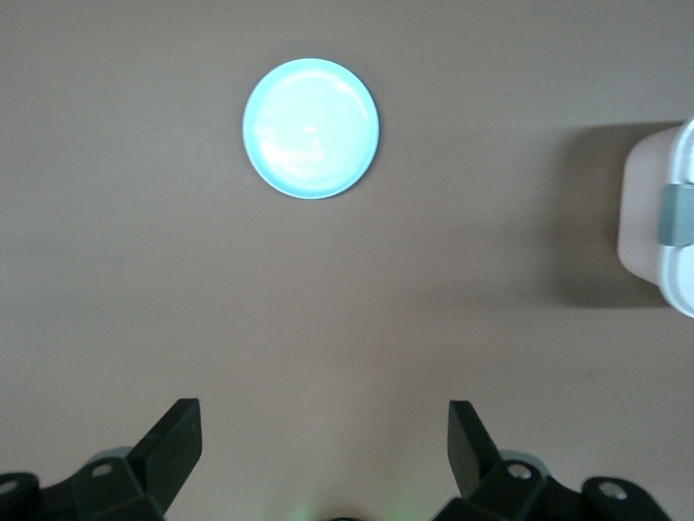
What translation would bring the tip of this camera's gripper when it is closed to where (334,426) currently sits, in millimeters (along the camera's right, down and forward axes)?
(-15, 196, 509)

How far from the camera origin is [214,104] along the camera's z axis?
1.935ft

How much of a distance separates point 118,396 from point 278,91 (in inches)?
21.49

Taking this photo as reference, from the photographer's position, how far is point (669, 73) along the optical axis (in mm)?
549

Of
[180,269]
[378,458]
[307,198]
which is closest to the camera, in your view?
[307,198]

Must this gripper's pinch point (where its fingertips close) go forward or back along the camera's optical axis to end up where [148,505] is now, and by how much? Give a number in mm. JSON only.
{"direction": "back", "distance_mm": 77}

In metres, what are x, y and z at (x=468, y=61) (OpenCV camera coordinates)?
(0.159, -0.273, 0.560)

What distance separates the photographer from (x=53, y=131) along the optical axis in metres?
0.609

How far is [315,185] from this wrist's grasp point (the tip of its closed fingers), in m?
0.467

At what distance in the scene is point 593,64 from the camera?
55.2 cm

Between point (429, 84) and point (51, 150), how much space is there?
1.826 feet

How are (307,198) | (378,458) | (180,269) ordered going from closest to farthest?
(307,198)
(180,269)
(378,458)

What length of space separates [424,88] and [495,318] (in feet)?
1.130

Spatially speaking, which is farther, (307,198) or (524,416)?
(524,416)

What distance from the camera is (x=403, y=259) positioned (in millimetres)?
616

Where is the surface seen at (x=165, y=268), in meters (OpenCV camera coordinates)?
(-0.282, 0.005, 0.639)

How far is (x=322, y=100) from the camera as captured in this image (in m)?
0.576

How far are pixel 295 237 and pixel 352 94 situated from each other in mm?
213

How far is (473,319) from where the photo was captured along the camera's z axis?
62.8 centimetres

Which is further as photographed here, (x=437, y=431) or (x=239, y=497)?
(x=239, y=497)

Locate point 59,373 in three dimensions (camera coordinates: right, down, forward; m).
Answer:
(-0.479, 0.179, 0.684)

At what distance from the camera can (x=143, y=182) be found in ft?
2.022

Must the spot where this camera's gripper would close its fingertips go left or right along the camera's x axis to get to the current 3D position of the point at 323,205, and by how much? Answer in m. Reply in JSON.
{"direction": "left", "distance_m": 0.028}

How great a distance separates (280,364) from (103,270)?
1.014 feet

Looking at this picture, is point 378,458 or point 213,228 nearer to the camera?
point 213,228

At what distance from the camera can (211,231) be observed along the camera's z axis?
24.58 inches

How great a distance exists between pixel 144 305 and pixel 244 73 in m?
0.379
